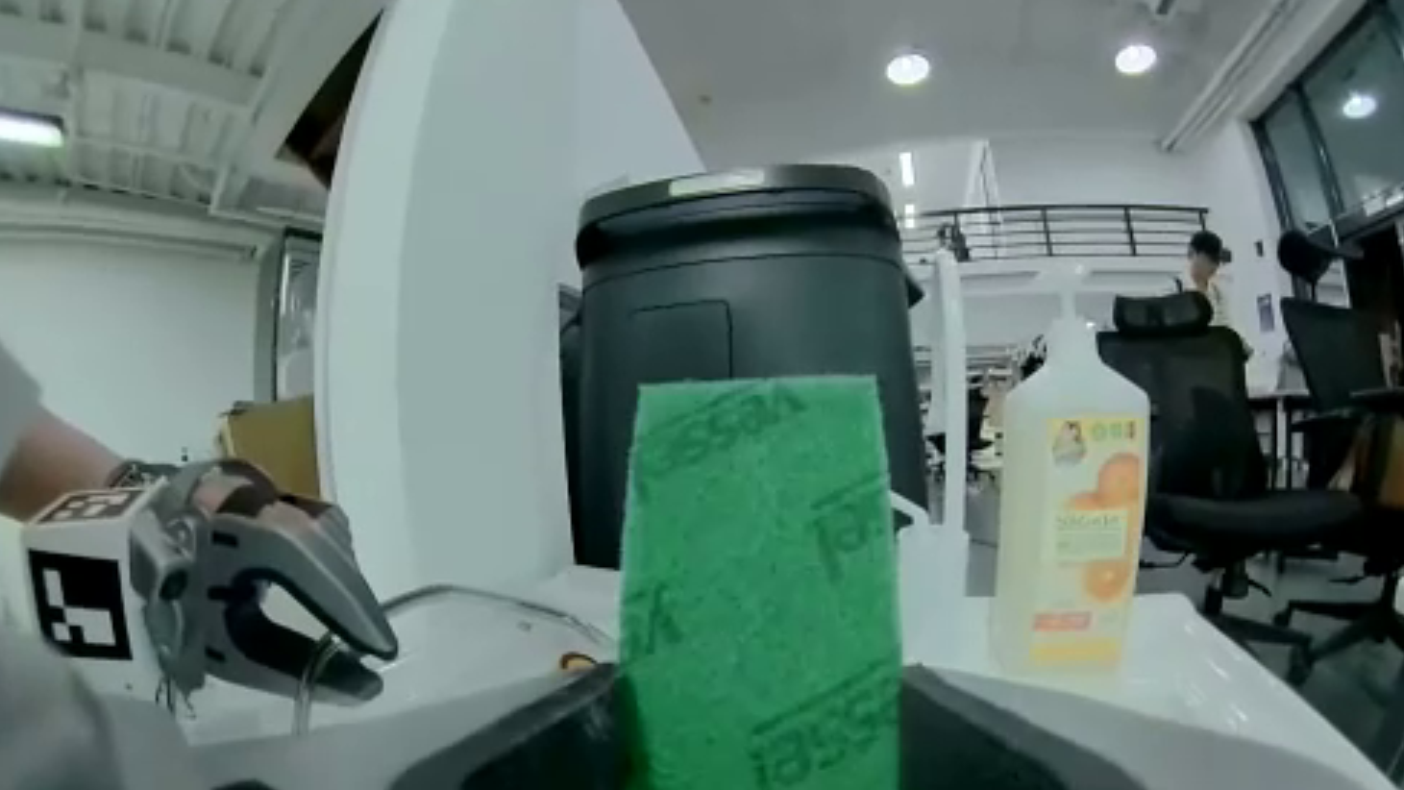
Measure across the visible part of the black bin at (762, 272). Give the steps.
True size ~ 49.1 cm
Opposite edges: (581, 370), (912, 358)
Size in pixels = sqrt((912 - 581)**2 + (370 - 358)**2) = 331 px
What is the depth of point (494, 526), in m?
0.47
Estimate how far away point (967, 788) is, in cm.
6.0
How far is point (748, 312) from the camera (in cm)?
57.4
